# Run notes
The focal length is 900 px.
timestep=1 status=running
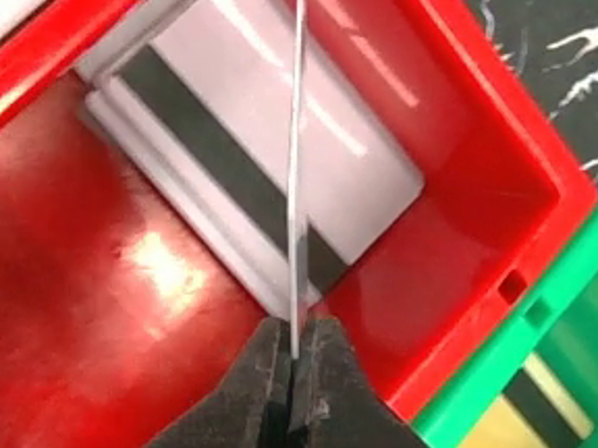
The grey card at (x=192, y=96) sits 241 mm from the camera.
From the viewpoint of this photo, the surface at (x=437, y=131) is 239 mm away.
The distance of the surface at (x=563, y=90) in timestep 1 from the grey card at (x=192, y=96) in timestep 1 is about 141 mm.
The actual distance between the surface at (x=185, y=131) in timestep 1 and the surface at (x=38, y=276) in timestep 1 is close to 56 mm.
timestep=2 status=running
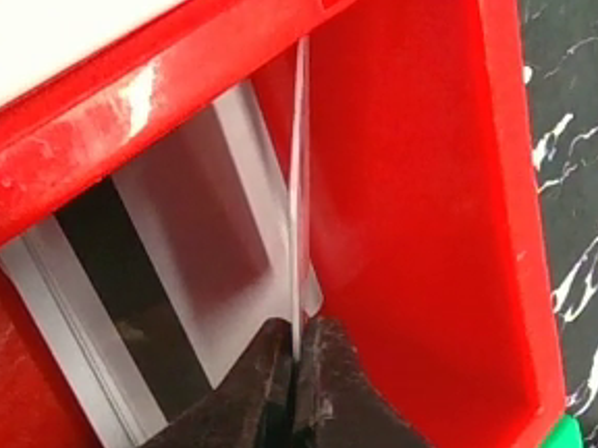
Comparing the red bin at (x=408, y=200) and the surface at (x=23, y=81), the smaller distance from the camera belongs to the surface at (x=23, y=81).
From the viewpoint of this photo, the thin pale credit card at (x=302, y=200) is 188 mm away.
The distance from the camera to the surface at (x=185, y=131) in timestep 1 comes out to 242 mm.
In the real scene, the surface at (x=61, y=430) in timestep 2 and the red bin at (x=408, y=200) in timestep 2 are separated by 89 mm, point to point.
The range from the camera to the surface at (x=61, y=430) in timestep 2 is 193 mm.
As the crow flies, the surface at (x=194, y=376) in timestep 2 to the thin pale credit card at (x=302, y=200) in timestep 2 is 45 mm.
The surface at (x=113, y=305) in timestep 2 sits 177 mm from the camera.
